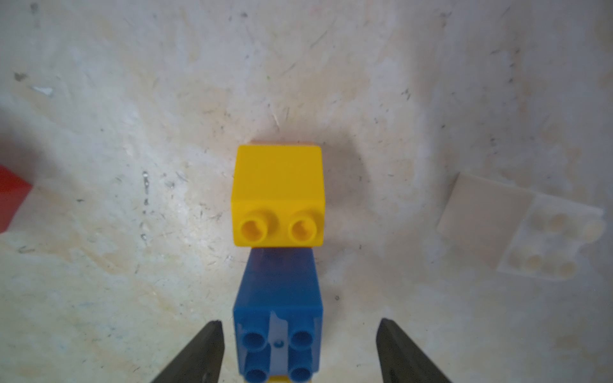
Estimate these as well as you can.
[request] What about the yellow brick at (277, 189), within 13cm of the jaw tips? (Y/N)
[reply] Y
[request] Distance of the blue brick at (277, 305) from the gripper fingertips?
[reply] about 29mm
